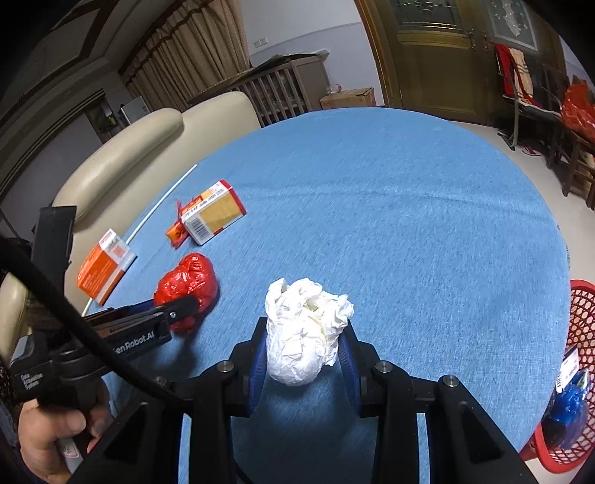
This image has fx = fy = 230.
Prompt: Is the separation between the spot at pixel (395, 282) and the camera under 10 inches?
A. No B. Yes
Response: B

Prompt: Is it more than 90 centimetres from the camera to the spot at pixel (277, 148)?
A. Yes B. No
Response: B

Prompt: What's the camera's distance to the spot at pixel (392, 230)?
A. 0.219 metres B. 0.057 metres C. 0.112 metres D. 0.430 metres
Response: A

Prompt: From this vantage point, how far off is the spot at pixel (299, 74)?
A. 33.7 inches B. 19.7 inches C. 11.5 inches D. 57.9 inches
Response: D

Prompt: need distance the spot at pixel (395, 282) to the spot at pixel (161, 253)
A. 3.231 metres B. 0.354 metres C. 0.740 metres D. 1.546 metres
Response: B

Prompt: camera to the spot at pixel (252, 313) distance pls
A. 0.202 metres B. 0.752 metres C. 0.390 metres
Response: A

